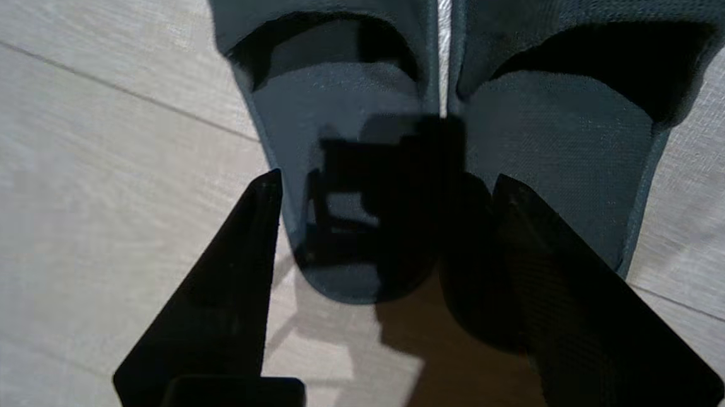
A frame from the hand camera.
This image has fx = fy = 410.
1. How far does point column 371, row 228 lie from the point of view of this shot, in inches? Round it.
8
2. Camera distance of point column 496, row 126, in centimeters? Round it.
17
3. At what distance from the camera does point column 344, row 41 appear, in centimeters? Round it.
16
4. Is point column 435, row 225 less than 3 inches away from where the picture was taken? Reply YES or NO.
NO
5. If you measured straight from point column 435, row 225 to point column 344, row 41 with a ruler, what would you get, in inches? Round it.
4
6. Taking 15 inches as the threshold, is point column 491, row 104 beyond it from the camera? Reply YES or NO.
NO
